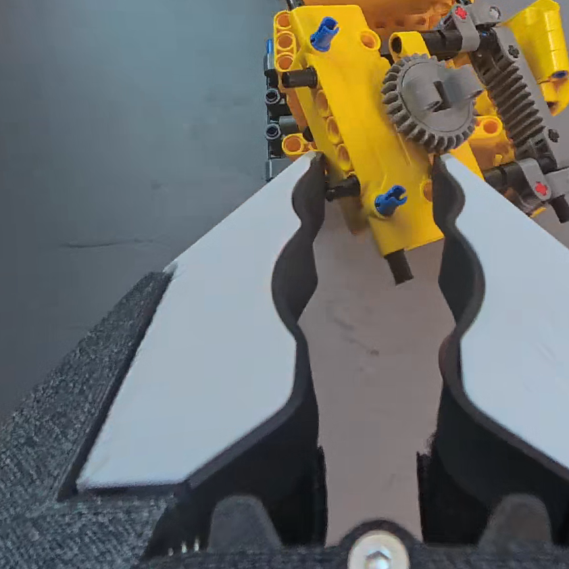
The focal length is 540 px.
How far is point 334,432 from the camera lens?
230 millimetres

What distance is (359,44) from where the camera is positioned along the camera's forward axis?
14.6 cm

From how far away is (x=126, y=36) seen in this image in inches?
11.14

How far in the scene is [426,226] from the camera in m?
0.139

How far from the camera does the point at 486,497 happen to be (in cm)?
7.5
